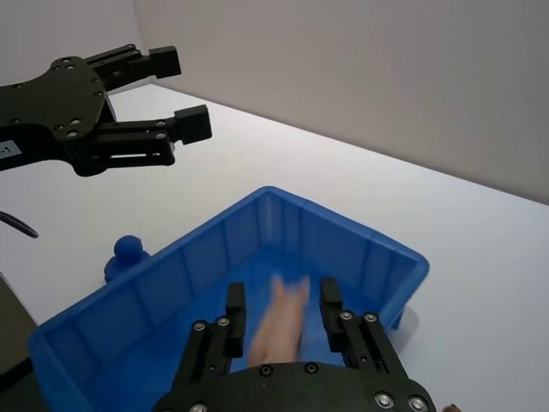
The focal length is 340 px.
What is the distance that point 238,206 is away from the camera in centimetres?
33.0

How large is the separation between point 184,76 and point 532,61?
68.3 centimetres

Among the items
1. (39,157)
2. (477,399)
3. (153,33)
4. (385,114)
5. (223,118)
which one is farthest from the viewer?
(153,33)

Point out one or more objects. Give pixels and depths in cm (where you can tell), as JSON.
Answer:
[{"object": "bright blue plastic bin", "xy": [171, 283], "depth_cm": 29.3}, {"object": "pale pink pig-like figurine", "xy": [280, 322]}]

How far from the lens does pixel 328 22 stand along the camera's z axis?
51.9cm

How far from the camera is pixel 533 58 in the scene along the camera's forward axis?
383 mm

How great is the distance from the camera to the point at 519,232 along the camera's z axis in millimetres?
394

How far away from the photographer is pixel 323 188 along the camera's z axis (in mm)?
482

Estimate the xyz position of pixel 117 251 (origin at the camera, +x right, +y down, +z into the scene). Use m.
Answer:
(-0.153, 0.044, 0.331)

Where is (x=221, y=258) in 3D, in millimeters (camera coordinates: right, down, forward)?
(-51, 51, 333)

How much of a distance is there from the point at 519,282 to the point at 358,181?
0.746 ft

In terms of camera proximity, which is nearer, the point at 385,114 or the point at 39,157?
the point at 39,157

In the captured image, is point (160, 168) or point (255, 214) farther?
point (160, 168)

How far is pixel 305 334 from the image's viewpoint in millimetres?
295

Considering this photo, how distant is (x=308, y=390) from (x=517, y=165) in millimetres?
479

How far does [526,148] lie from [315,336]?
0.37 m

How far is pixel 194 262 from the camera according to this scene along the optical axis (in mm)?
305

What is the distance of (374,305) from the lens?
12.47 inches
